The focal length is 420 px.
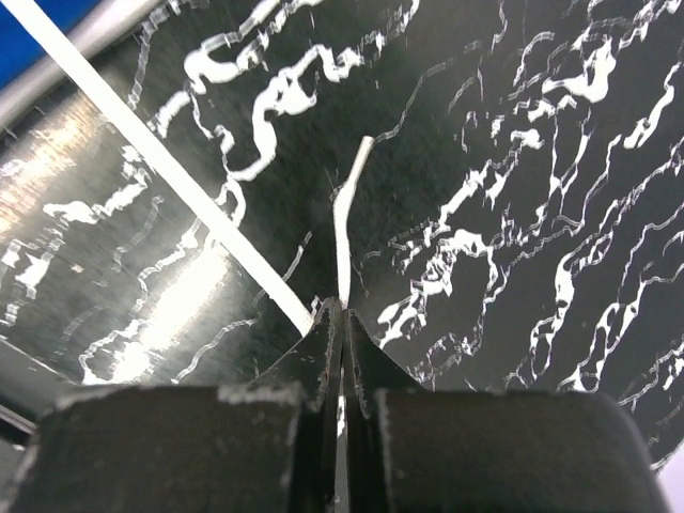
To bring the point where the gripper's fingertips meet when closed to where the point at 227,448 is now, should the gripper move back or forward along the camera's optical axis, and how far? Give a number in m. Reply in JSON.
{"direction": "back", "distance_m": 0.113}

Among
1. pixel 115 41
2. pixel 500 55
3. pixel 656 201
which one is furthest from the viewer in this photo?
pixel 656 201

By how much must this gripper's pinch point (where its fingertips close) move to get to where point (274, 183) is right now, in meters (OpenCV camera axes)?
(-0.039, -0.063, 0.088)

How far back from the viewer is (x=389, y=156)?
0.819 ft

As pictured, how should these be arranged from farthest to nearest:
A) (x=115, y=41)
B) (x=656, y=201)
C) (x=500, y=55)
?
(x=656, y=201)
(x=500, y=55)
(x=115, y=41)

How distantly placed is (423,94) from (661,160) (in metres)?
0.183

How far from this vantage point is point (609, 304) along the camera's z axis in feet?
0.979

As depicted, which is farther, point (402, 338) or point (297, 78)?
point (402, 338)

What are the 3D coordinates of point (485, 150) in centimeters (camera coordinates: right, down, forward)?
(8.8, -7.0, 26.2)

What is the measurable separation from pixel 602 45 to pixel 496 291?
174mm

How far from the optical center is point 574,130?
10.77 inches

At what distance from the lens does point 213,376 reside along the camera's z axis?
0.246m

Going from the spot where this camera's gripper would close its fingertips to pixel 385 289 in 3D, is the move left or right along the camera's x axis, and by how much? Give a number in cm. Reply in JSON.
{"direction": "right", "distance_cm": 2.6}

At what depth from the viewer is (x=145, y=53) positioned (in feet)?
0.705

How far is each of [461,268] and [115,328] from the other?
8.19 inches

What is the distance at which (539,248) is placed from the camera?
0.280 m

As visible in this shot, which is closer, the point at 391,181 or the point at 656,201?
the point at 391,181

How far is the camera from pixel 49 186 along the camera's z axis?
0.214 m

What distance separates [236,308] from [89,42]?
15.0 cm

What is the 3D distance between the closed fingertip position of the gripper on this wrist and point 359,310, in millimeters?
110

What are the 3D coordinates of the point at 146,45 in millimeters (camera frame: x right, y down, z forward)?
(-103, -112, 214)

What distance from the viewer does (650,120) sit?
28.5cm

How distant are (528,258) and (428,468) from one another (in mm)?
270

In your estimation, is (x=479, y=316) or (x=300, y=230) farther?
(x=479, y=316)

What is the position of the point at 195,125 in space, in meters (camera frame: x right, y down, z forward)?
(-0.082, -0.073, 0.225)

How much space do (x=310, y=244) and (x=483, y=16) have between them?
17.2cm

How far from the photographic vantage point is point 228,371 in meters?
0.247
